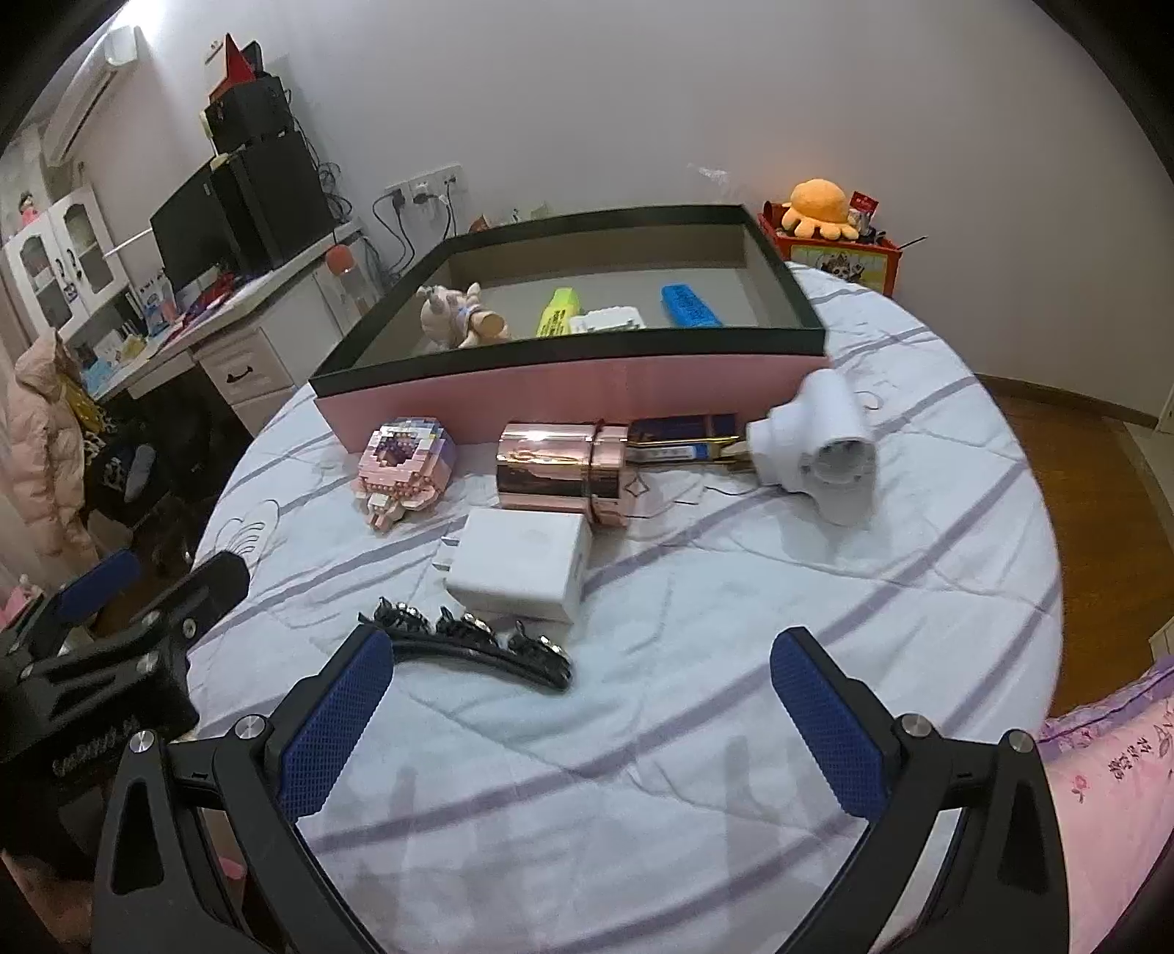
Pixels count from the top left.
distance the black jewelled hair clip at (478, 646) to the pink black-rimmed box at (588, 367) (centimetres): 13
viewer distance to the pink black-rimmed box (centimetres): 20
the white square charger width across (centimetres): 4
distance from the white square charger at (525, 560) to the striped round table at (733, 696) (centimetres): 9
